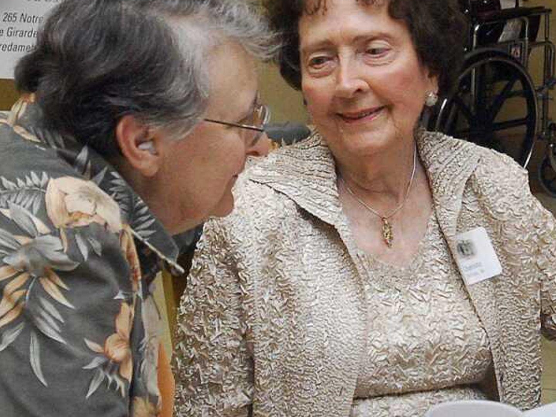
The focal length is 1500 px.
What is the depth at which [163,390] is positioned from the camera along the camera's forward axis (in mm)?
1573

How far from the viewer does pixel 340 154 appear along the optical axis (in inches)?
84.2

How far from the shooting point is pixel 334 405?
201 centimetres

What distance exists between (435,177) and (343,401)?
37 cm

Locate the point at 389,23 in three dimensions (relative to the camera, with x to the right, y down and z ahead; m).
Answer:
(0.16, -0.26, 2.11)

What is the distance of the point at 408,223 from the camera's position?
2143 mm

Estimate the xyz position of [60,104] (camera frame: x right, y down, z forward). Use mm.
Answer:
(-201, -98, 1436)

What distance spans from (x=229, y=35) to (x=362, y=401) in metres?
0.73

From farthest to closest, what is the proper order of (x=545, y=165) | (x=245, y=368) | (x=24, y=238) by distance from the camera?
(x=545, y=165) → (x=245, y=368) → (x=24, y=238)

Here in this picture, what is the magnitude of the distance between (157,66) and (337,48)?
2.28ft

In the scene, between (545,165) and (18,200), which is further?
(545,165)

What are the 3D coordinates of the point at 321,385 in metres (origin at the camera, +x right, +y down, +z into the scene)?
(0.06, 0.24, 2.00)

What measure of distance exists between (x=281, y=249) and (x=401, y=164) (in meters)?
0.24

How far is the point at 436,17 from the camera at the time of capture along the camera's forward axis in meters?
2.15

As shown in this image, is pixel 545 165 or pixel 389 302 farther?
pixel 545 165

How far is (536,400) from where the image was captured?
217cm

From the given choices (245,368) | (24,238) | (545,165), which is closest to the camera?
(24,238)

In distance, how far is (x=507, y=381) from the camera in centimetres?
212

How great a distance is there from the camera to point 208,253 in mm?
2022

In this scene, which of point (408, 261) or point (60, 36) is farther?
point (408, 261)

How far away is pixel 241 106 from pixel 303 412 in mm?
626

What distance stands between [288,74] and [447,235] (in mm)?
336

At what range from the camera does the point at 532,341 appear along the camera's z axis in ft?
7.03
